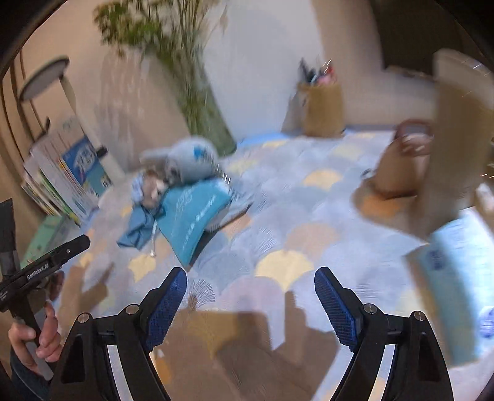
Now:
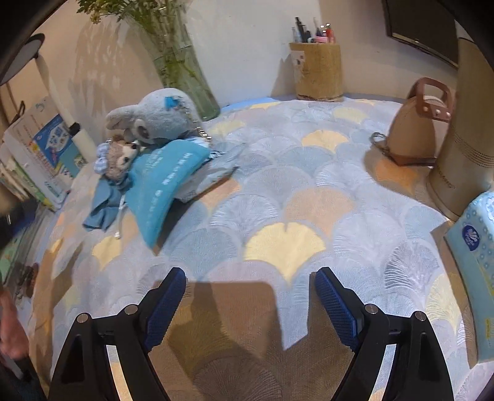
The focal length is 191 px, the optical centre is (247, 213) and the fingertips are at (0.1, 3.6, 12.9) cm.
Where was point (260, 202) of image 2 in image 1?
[268, 233]
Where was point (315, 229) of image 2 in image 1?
[307, 254]
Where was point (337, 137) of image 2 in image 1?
[333, 176]
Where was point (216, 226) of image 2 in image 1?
[234, 251]
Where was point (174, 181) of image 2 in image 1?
[205, 218]
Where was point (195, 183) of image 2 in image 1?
[219, 219]
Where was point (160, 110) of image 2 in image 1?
[191, 157]
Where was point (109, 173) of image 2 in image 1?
[145, 203]
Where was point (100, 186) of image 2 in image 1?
[135, 212]
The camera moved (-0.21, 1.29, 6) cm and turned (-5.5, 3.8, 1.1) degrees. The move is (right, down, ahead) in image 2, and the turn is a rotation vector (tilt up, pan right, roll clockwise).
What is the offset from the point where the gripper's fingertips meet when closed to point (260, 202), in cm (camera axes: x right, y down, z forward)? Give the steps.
In image 1: (268, 233)
Lens distortion: too large to triangulate
Depth ≈ 18.2 cm
Right of the camera = (x − centre x) × depth / focal length = (260 − 247) × 18.2 / 191 = 1.2 cm
Down from the camera = (y − centre y) × depth / focal length = (202 − 213) × 18.2 / 191 = -1.0 cm
Offset = (right, down, depth) − fingertips = (1.2, -1.0, 18.2) − (0.1, 3.6, 12.9) = (1.1, -4.6, 5.3) cm
Would the fingertips close on that exact spot? no
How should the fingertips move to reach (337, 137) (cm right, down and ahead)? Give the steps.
In image 1: (333, 176)
Lens distortion: too large to triangulate
Depth ≈ 21.9 cm
Right of the camera ≈ 12.1 cm
Down from the camera ≈ -10.3 cm
Offset = (right, down, depth) − fingertips = (12.1, -10.3, 21.9) − (0.1, 3.6, 12.9) = (12.0, -13.9, 9.0) cm
Would the fingertips close on that exact spot? no
